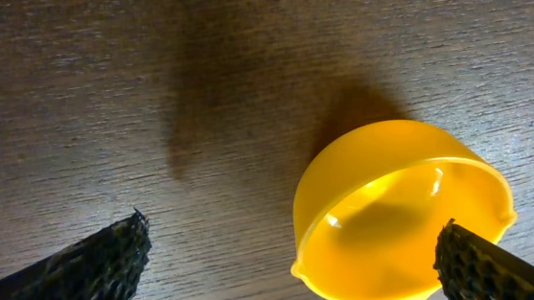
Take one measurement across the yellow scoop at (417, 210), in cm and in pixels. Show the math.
True span ≈ 6.8 cm
Edge pixels: (293, 210), (513, 210)
Span in the image = 513 - 293 = 220 px
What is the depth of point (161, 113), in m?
0.101
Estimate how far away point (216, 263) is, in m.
0.127
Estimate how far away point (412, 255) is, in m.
0.115
